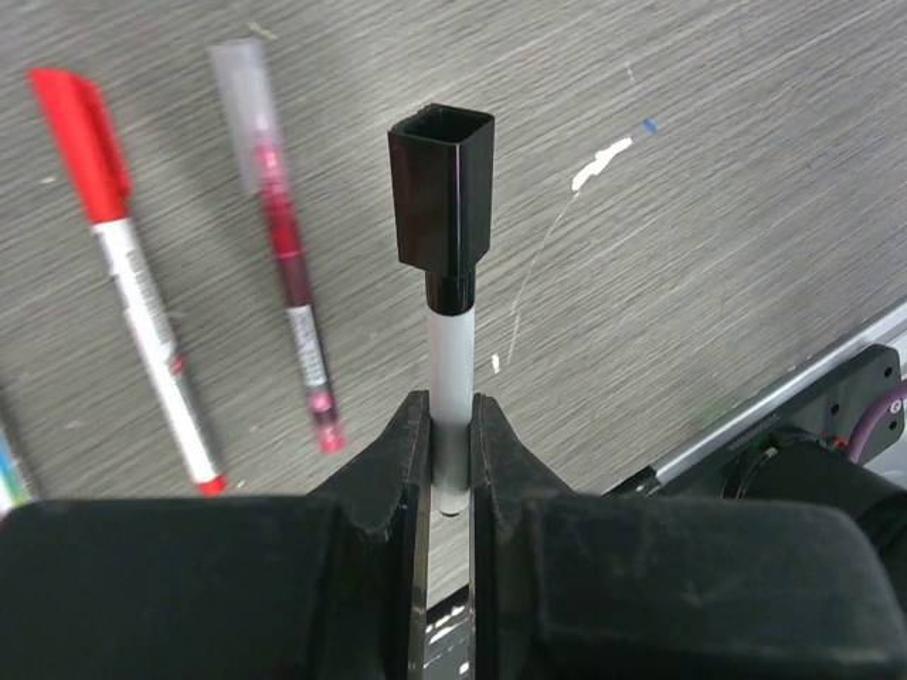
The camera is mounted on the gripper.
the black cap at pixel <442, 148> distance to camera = 8 cm
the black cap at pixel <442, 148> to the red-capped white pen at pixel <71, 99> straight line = 13 cm
